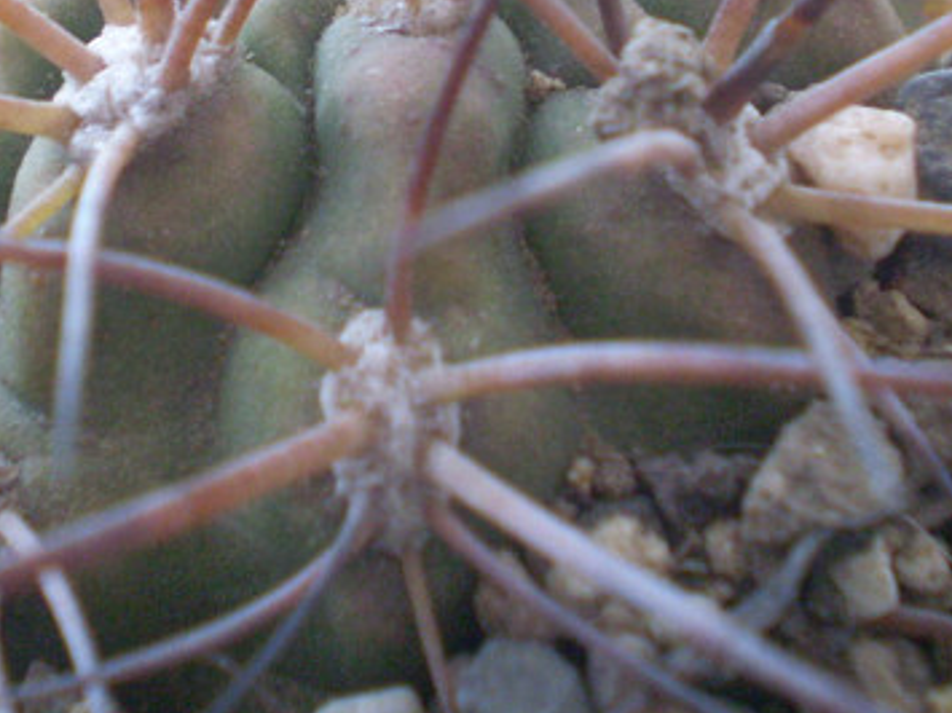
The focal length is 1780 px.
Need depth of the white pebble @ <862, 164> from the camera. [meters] Approximately 0.09m.
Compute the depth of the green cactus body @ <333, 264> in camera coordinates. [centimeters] Approximately 9cm.
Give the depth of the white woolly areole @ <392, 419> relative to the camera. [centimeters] Approximately 8cm.
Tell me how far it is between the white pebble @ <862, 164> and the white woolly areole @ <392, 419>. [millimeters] Approximately 28mm.
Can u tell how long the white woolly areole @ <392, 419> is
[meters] Approximately 0.01m.
